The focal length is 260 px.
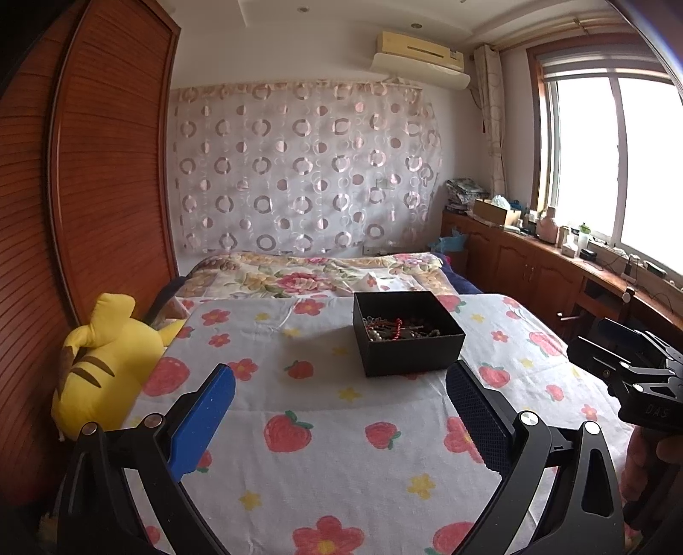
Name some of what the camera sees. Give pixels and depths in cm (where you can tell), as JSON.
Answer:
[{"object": "strawberry-print sheet", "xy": [341, 448], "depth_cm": 21.9}, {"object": "yellow plush toy", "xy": [103, 367]}]

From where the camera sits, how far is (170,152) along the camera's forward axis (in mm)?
1592

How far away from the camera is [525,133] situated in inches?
56.18

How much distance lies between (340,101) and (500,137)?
1.361m

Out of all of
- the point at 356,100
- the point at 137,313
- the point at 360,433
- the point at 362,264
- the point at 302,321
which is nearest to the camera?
the point at 360,433

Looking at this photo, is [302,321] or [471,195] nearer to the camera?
[302,321]

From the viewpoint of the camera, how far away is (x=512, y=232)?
1.456 metres

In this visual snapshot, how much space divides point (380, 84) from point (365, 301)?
7.007ft

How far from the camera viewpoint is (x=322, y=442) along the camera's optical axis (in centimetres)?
22.5

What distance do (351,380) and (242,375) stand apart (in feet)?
0.451

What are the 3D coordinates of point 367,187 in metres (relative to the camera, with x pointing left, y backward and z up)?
(-0.215, -2.034, 0.844)

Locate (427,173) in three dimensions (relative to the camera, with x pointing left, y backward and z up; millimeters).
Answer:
(-742, -2020, 1013)

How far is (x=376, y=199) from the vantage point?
208.5cm

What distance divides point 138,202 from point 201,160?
1.174m

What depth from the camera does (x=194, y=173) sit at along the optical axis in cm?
172.4

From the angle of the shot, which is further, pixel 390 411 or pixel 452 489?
pixel 390 411

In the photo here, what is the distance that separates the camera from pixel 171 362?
1.007 ft

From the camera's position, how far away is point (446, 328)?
1.128 ft
